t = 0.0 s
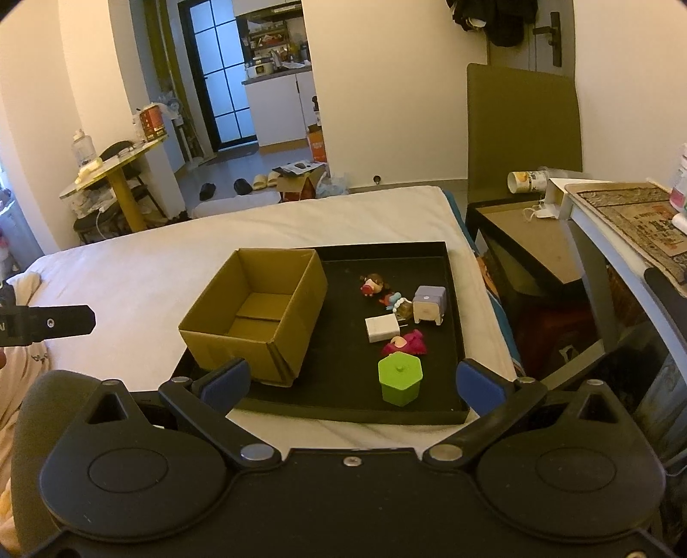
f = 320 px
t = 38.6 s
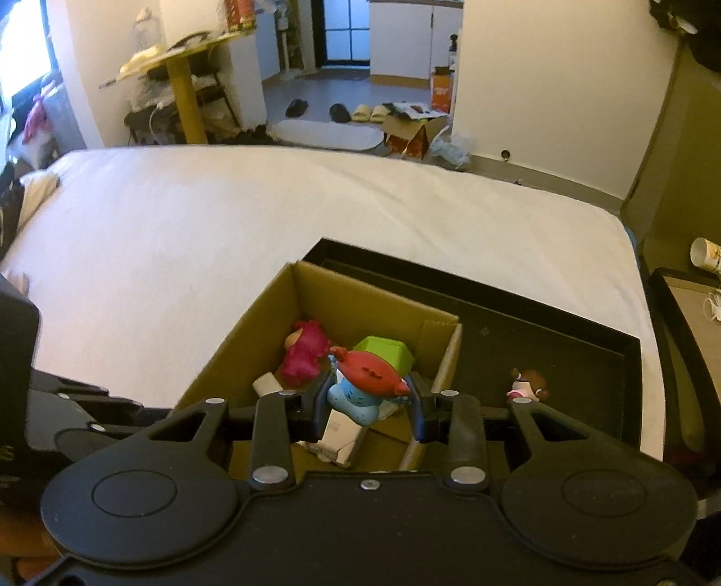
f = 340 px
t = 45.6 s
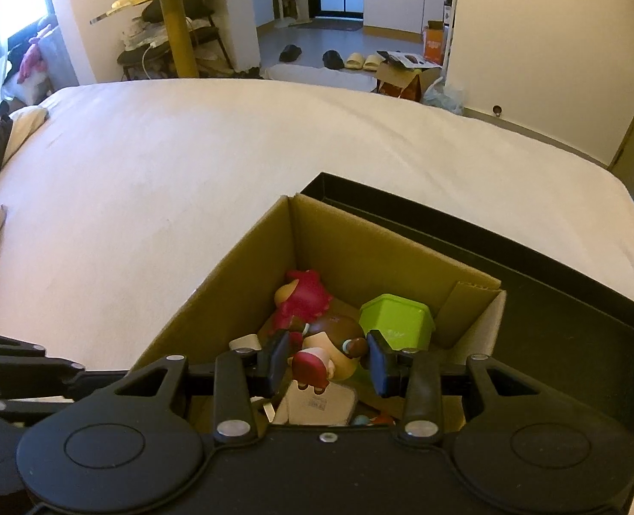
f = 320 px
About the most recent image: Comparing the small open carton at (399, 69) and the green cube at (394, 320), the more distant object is the small open carton.
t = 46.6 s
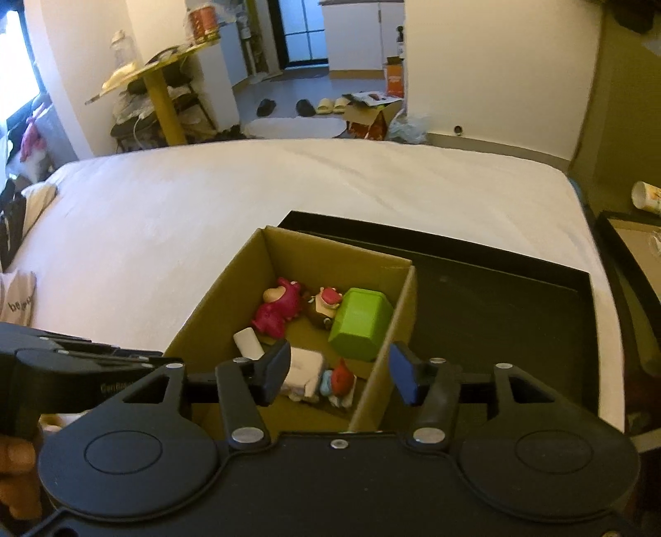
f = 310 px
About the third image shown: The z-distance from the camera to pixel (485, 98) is 115 centimetres.
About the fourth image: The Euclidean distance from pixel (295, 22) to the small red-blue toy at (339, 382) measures 334 centimetres.
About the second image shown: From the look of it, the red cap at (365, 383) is 11 centimetres from the camera.
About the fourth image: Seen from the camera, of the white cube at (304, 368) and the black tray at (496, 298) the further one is the black tray.
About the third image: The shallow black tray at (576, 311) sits 24 centimetres from the camera.
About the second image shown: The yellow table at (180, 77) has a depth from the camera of 78 centimetres.
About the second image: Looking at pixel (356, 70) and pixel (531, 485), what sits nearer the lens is pixel (531, 485).
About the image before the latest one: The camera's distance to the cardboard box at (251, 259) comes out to 19 centimetres.
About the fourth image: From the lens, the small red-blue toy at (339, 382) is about 23 centimetres away.
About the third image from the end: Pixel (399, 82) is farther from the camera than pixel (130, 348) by 189 centimetres.
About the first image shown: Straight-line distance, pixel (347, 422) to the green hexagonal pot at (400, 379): 9 centimetres.
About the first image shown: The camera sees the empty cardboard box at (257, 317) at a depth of 51 centimetres.
